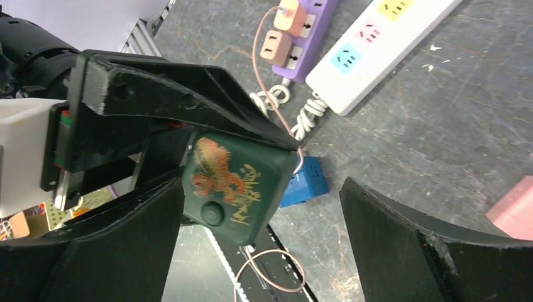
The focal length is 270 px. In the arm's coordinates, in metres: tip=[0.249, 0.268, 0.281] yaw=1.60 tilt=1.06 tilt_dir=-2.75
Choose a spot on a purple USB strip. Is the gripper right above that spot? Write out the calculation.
Purple USB strip: at (293, 73)
Going straight down, the gripper lands at: (262, 182)
Offset right in the image ≈ -0.099 m, ignoring height (the point only appears right of the landing spot because of the viewpoint)
Offset up in the image ≈ 0.154 m
Image right, in the arm's axes = (cos(yaw), sin(yaw)) = (cos(1.60), sin(1.60)) = (-0.029, 1.000)
Image up, in the arm's axes = (-sin(yaw), cos(yaw)) = (-1.000, -0.029)
Move = offset right * image right + offset up * image up = -0.099 * (-0.029, 1.000) + 0.154 * (-1.000, -0.029) = (-0.151, -0.103) m
Goal = tip + move = (0.249, 0.268) + (-0.151, -0.103) = (0.098, 0.165) m
Length of the move = sqrt((-0.151)^2 + (-0.103)^2) = 0.183 m
Lined up (within 0.02 m)? 0.183 >= 0.02, so no
